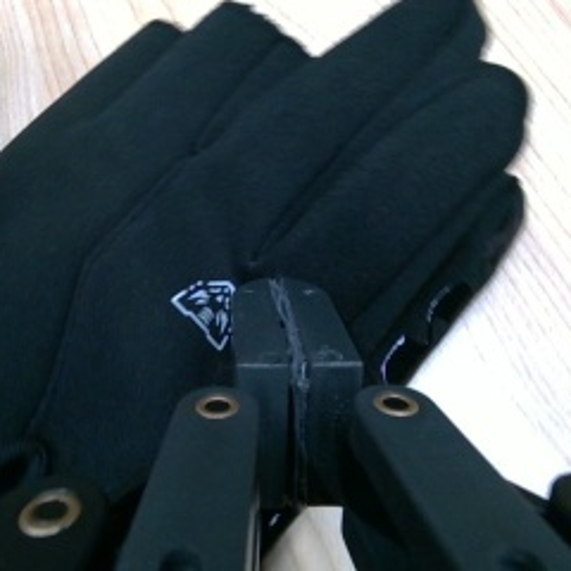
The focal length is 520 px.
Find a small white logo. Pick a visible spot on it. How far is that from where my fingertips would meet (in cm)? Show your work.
Where the fingertips would meet: at (273, 315), depth ≈ 11.2 cm
Small white logo: at (203, 303), depth ≈ 10.7 cm
Forward = object depth - fingertip depth = 10.7 - 11.2 = -0.5 cm
Right of the fingertips ≈ -1.5 cm
Down from the fingertips ≈ -0.3 cm
Straight-line distance = √(forward² + right² + down²) = √((-0.5)² + (-1.5)² + (-0.3)²) = 1.6 cm
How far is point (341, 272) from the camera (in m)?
0.109
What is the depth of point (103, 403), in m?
0.101
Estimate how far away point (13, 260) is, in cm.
10.9
